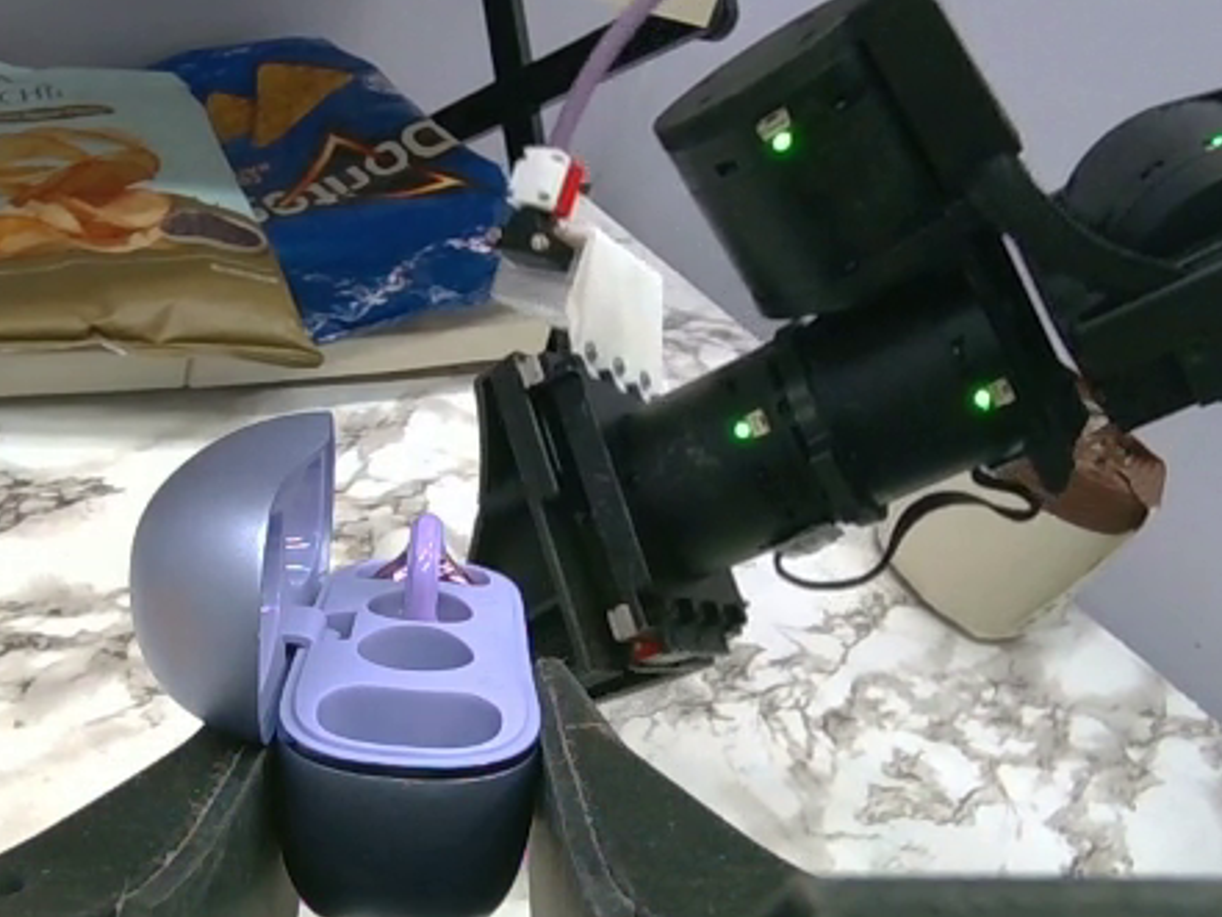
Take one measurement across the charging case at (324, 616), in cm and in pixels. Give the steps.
Physical span ≈ 5.5 cm
Endpoints: (210, 444), (506, 890)
Span in the image = √((506 − 210)² + (890 − 444)²) = 535 px
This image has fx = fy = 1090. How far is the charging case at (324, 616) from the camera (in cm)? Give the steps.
Depth = focal length × physical span / span in the image = 1090 × 5.5 / 535 = 11.2 cm
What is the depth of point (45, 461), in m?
0.444
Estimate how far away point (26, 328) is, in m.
0.431
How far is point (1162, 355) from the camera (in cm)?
24.8
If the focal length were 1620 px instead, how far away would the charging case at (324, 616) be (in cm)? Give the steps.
Depth = focal length × physical span / span in the image = 1620 × 5.5 / 535 = 16.7 cm
